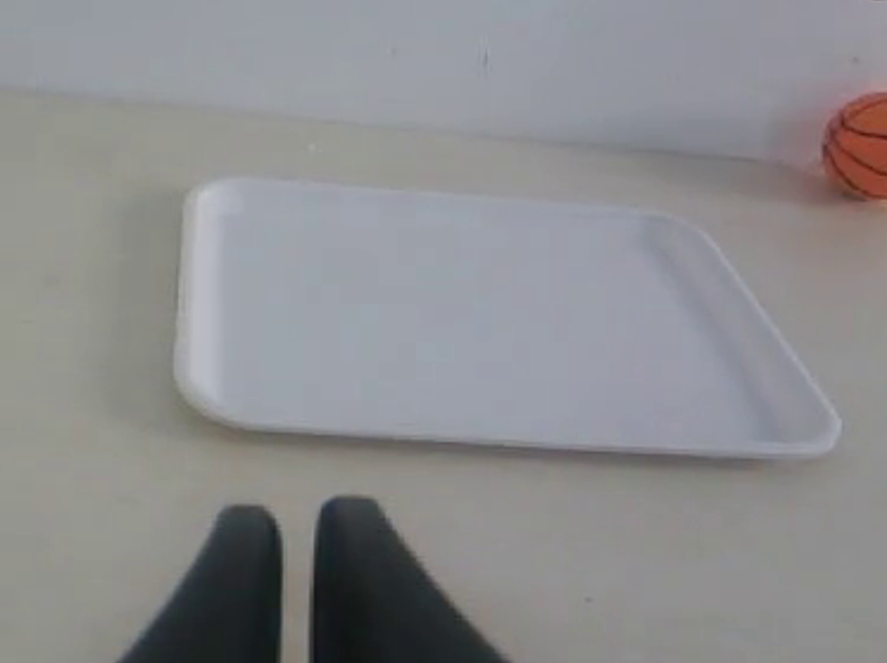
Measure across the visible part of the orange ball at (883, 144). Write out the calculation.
True size ≈ 5.9 cm
Edges: (883, 93), (883, 198)
Apparent size = 198 - 93 = 105 px
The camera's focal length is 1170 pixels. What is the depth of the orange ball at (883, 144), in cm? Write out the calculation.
Distance = focal length × true size / apparent size = 1170 × 5.9 / 105 = 65.7 cm
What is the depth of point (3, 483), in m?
0.39
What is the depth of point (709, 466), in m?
0.45
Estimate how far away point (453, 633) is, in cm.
8.9
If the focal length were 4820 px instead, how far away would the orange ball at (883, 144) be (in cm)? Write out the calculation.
Distance = focal length × true size / apparent size = 4820 × 5.9 / 105 = 270.8 cm
